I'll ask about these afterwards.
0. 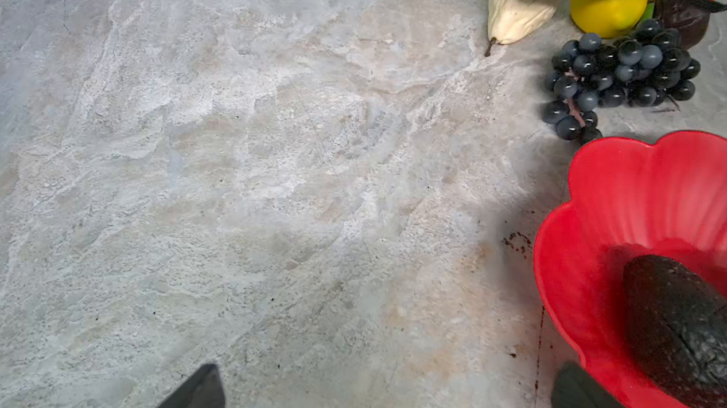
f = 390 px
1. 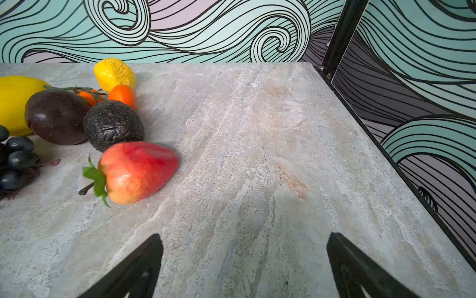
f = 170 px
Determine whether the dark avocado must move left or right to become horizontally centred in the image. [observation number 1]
right
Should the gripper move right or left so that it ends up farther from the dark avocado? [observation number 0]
left
